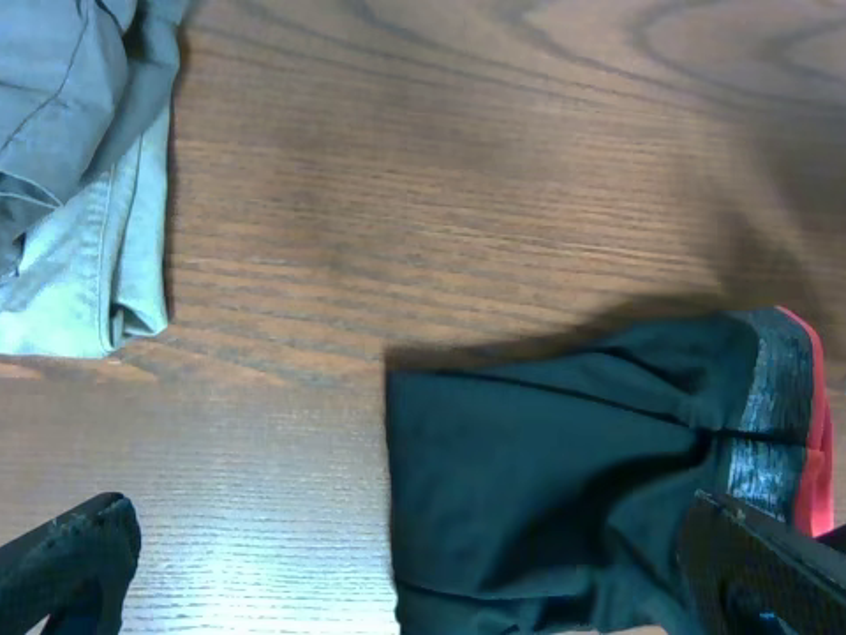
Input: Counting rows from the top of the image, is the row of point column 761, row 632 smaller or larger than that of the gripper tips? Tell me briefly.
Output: The row number is larger for point column 761, row 632.
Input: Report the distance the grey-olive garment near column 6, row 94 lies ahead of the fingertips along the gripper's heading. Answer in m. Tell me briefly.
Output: 0.194 metres along the approach axis.
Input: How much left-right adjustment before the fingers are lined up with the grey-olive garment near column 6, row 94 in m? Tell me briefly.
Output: From here, 0.177 metres to the left.
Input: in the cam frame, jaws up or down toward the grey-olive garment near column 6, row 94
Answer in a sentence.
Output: It has to go up to point at the grey-olive garment near column 6, row 94.
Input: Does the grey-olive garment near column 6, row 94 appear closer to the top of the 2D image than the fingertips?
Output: Yes.
